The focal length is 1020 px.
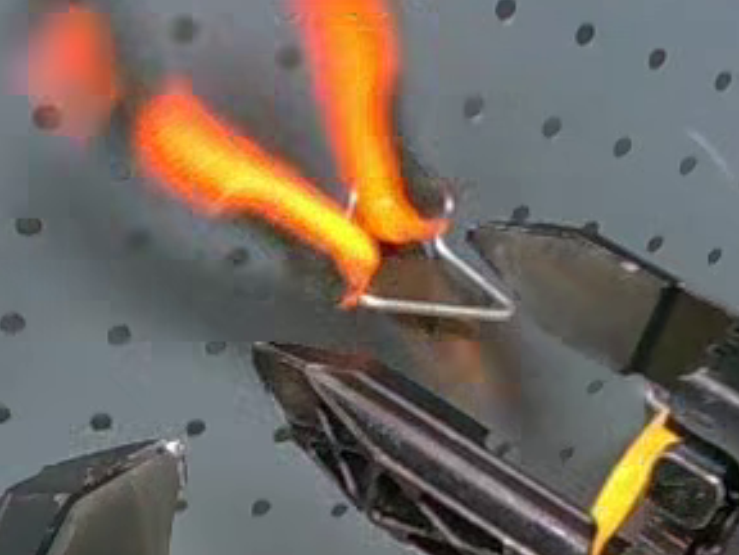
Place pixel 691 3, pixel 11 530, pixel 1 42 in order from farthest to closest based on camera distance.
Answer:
pixel 691 3, pixel 1 42, pixel 11 530

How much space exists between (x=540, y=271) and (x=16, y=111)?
0.397 feet

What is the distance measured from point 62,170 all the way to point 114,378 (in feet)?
0.175

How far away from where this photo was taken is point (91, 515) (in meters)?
0.083

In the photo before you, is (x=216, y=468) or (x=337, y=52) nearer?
(x=337, y=52)

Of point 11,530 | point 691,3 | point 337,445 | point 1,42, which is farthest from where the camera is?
point 691,3

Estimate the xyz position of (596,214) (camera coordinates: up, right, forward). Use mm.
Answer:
(17, 63, 283)

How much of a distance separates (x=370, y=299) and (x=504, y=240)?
0.132 feet

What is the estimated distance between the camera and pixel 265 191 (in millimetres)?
240

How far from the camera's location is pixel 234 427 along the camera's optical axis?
10.56 inches

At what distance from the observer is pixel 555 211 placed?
27.8 cm

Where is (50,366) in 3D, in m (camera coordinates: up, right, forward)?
(-0.021, -0.075, 0.243)

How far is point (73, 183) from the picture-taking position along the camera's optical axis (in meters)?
0.229

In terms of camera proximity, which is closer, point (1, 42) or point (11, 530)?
point (11, 530)

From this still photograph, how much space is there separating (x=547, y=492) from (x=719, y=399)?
31mm

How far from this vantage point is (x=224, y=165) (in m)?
0.238

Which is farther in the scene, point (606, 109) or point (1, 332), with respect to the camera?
point (606, 109)

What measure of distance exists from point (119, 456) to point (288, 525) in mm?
197

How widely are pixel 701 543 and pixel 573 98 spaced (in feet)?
0.465

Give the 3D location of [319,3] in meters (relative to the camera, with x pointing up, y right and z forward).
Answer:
(0.060, -0.011, 0.233)

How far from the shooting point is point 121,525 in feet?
0.299

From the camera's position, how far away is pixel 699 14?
268 millimetres

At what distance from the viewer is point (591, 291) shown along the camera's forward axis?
23.6 centimetres
